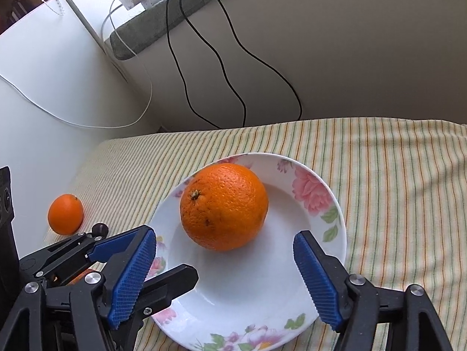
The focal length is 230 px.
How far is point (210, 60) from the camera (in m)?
0.398
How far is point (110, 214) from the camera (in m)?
0.320
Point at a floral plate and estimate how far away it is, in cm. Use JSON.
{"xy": [249, 303], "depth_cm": 15.9}
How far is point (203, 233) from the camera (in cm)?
16.7
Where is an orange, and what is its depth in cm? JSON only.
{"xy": [224, 204], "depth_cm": 16.2}
